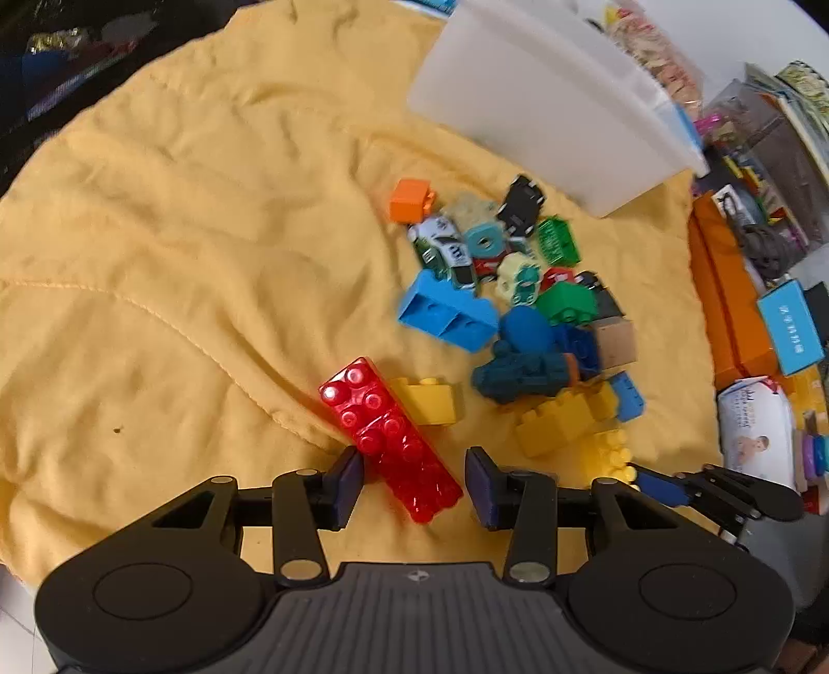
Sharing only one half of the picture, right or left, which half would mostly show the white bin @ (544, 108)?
right
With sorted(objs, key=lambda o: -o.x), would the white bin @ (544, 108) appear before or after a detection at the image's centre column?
before
